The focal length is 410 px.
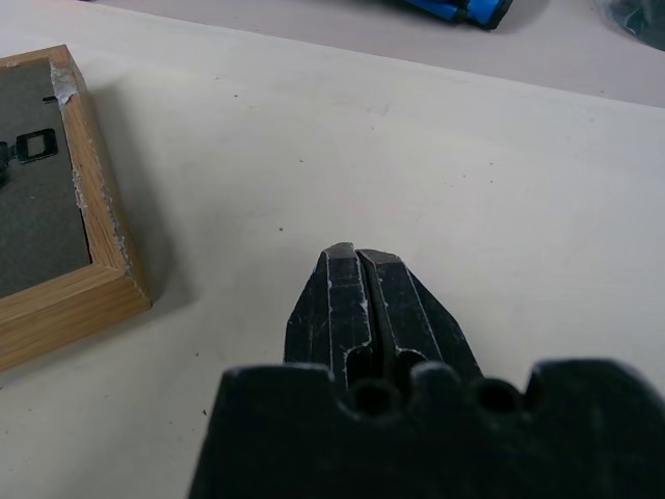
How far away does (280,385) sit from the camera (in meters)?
0.056

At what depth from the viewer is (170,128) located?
0.188 metres

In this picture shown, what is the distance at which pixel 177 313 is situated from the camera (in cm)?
13.1

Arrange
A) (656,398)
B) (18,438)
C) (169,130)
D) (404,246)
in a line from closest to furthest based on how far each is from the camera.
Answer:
(656,398) < (18,438) < (404,246) < (169,130)

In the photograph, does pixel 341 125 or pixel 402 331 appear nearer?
pixel 402 331

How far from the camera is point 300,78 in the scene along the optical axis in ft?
0.670

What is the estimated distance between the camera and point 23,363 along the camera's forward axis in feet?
0.401

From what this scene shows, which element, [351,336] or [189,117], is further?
[189,117]

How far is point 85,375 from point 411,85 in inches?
7.08

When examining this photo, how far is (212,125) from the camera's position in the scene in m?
0.187

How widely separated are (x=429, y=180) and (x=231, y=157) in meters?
0.083

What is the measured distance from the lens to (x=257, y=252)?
146mm

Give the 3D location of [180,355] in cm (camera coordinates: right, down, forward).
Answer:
(-4.5, 3.2, 12.4)

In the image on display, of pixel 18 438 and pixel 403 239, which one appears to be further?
pixel 403 239

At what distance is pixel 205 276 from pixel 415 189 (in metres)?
0.084

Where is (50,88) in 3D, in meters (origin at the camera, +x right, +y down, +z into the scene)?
(-0.119, -0.069, 0.175)

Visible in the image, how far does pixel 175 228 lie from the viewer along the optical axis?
148 millimetres

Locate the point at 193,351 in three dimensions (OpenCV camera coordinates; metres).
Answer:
(-0.041, 0.031, 0.125)

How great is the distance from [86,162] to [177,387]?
0.277 ft

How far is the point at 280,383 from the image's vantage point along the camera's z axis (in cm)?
5.6

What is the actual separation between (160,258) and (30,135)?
76mm

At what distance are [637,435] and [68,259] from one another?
133 millimetres

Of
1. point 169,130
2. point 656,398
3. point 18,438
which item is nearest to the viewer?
point 656,398
